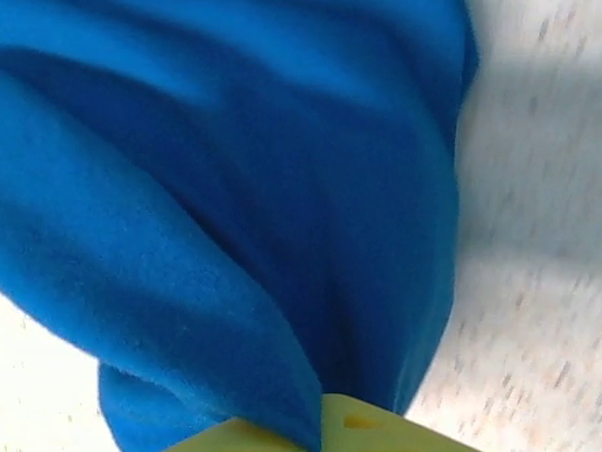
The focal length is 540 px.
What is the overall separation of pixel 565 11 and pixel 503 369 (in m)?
0.141

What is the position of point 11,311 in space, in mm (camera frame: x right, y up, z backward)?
(-174, -51, -322)

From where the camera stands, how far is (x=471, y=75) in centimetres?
21.5

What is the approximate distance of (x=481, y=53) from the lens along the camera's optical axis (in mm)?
217

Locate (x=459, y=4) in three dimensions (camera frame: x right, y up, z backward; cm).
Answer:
(6.2, 8.6, -20.5)

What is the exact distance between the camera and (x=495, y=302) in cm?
20.2

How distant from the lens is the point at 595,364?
18.5cm

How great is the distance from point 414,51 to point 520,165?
0.198ft

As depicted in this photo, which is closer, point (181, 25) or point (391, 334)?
point (391, 334)

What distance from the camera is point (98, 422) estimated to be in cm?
28.0

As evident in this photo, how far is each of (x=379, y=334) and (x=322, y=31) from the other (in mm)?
114

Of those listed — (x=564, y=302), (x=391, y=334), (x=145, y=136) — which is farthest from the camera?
(x=564, y=302)

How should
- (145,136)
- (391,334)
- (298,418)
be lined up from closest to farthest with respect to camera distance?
(298,418) < (391,334) < (145,136)

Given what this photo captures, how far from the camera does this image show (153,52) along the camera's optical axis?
0.633ft

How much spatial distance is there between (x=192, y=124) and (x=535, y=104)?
131 millimetres

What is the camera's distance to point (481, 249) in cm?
20.7

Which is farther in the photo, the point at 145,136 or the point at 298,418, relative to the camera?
the point at 145,136

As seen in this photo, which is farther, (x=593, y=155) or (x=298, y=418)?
(x=593, y=155)

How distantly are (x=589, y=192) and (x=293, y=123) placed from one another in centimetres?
11.1

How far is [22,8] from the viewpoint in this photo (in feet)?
0.705

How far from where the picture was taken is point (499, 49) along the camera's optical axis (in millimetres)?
214

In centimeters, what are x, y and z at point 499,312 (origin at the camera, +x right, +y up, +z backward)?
(7.5, -3.3, -20.1)

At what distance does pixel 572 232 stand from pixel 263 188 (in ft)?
0.378
